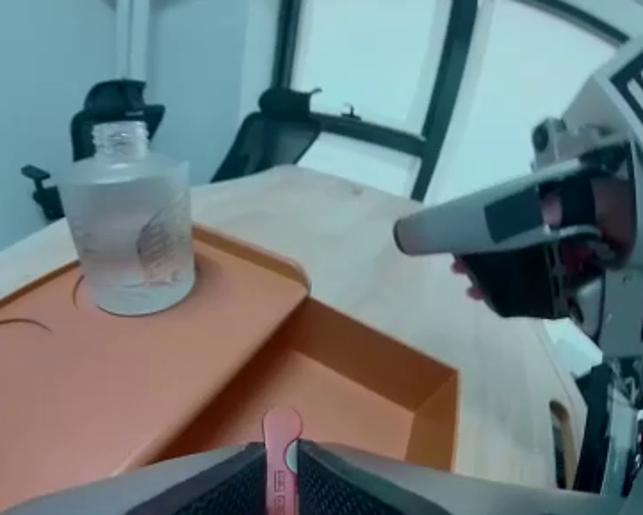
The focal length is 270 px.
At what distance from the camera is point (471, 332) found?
0.312 meters

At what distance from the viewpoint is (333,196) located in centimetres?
68.2

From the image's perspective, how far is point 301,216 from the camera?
51.0cm

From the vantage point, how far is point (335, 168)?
60.02 inches

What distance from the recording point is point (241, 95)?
1260 mm

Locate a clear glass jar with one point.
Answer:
(132,237)

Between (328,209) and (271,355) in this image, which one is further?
(328,209)

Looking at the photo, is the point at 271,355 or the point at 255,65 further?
the point at 255,65

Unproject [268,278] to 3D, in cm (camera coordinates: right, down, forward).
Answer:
(-3.5, 1.4, 17.7)

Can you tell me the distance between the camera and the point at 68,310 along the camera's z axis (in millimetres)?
107

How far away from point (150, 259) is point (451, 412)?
182 mm

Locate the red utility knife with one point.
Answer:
[282,482]

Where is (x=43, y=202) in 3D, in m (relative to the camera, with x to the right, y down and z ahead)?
(-1.416, -0.373, 0.981)

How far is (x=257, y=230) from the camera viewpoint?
41.1 centimetres

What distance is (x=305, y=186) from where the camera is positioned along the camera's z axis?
0.719m

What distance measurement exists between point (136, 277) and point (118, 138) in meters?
0.066

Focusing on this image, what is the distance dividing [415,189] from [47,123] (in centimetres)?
210.8

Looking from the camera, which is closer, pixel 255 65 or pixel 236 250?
pixel 236 250

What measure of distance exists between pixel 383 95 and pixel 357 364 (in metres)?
1.460
